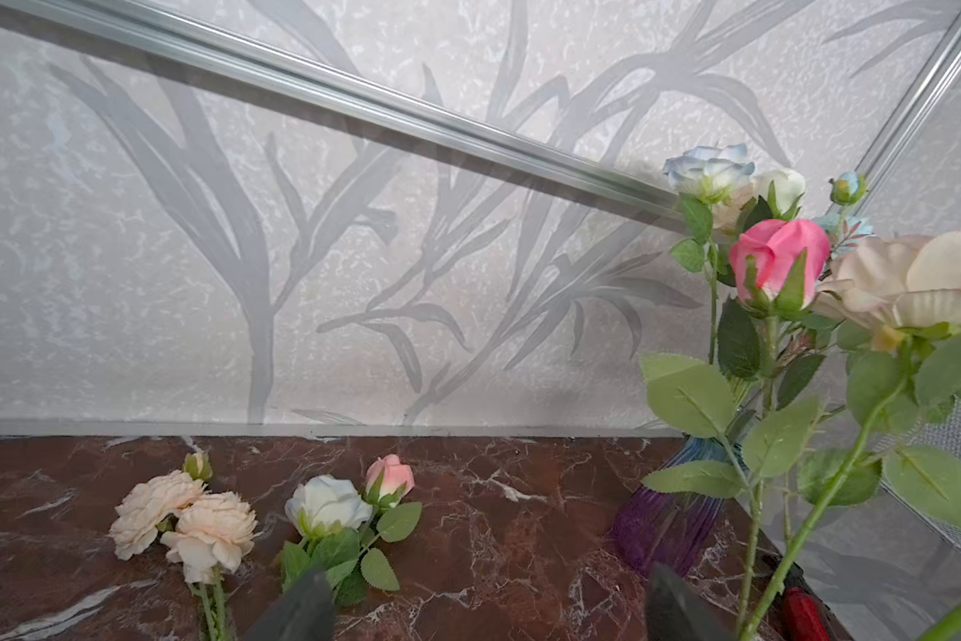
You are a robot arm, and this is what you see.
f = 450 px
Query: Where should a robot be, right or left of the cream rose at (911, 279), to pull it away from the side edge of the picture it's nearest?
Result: left
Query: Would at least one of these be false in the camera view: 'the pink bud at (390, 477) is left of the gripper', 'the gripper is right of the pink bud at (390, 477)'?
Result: no
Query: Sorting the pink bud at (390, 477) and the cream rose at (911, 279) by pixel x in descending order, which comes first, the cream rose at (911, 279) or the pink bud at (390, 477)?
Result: the cream rose
